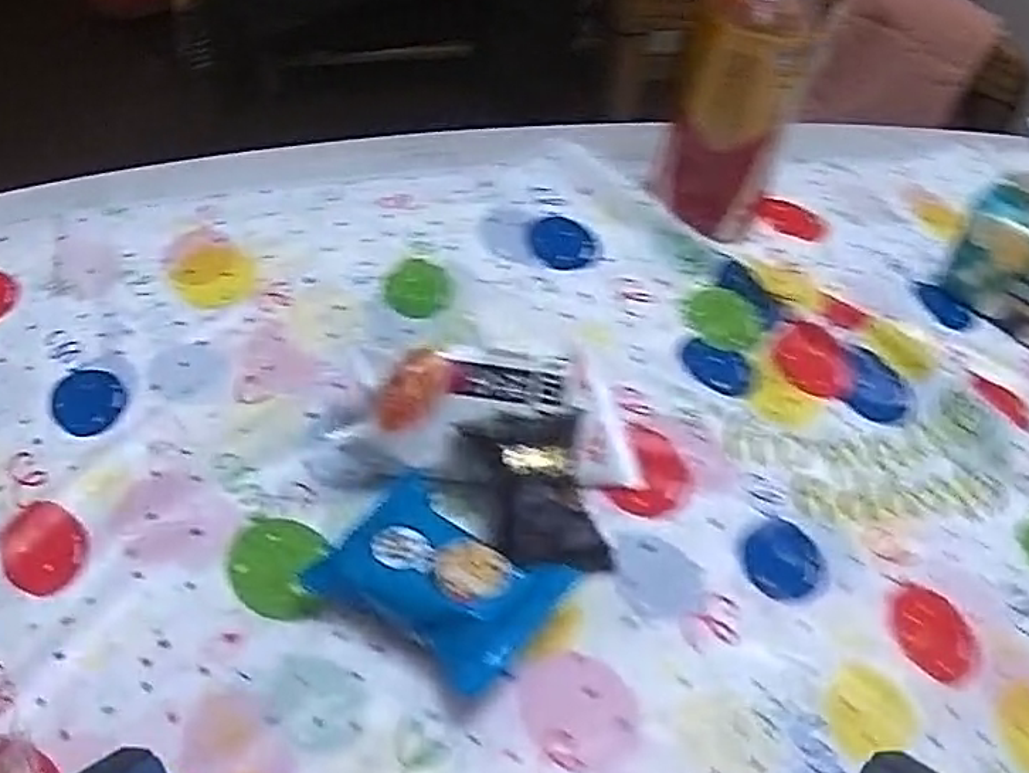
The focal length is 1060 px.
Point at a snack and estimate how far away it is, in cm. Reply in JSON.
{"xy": [410, 568], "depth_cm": 38.8}
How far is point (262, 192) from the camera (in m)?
0.588
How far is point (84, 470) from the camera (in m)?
0.437
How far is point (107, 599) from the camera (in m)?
0.397
